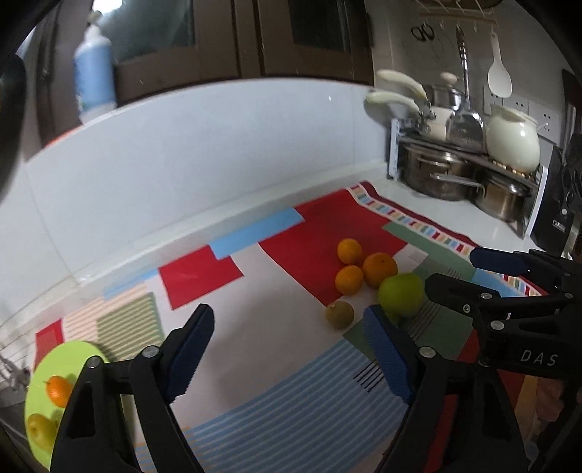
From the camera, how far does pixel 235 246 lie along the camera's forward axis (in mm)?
329

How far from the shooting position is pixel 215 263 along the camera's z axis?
0.989 feet

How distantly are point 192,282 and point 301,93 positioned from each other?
0.351 metres

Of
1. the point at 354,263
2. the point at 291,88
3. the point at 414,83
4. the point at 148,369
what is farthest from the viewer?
the point at 414,83

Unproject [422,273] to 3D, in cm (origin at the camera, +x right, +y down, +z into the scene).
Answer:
(17.8, 3.5, 25.7)

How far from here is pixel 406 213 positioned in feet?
1.262

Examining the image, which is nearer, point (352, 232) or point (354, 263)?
point (354, 263)

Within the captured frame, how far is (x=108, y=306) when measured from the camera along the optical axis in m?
0.236

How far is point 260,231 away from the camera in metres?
0.352

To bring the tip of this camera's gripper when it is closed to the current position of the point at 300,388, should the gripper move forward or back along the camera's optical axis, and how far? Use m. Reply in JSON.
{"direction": "forward", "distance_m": 0.033}

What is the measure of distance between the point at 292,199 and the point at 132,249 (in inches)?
11.08

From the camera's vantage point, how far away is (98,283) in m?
0.243

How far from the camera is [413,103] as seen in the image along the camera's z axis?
37.0cm

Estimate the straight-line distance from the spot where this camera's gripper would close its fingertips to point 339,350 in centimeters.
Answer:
9.9

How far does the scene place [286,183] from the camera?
39.3 cm

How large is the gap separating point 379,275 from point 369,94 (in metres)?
0.397

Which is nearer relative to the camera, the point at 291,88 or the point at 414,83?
the point at 291,88

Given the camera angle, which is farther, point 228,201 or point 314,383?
point 228,201

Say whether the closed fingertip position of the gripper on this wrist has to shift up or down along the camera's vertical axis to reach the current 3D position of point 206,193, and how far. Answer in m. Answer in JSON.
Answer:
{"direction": "up", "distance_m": 0.117}

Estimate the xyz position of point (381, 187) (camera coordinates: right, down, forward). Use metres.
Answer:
(0.224, -0.143, 0.494)

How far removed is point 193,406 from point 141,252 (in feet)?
0.753

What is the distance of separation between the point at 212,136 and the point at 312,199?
21.6cm

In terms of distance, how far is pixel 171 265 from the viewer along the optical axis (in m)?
0.294

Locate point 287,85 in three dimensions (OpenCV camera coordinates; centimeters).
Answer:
(-0.1, -26.8, 29.9)

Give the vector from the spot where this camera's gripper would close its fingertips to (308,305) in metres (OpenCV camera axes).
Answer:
(0.022, 0.029, 0.110)

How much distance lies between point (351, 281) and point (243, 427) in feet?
0.594

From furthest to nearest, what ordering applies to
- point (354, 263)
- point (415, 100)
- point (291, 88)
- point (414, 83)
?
1. point (415, 100)
2. point (414, 83)
3. point (291, 88)
4. point (354, 263)
